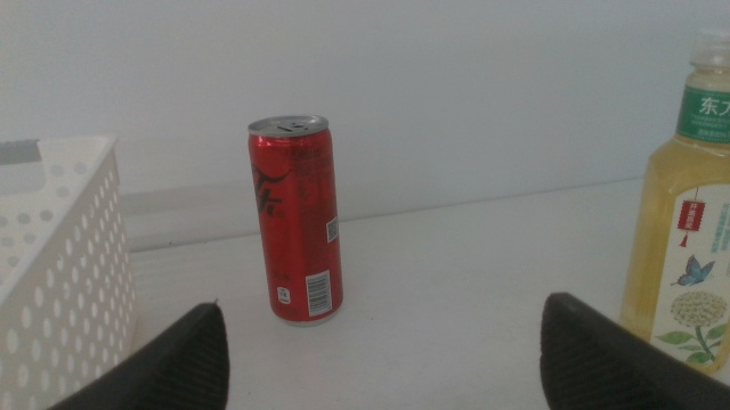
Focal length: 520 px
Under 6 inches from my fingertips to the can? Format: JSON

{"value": false}

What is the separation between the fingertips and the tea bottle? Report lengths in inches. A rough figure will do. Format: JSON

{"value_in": 9}

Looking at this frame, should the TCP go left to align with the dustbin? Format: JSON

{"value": true}

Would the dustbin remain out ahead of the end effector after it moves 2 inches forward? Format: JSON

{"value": true}

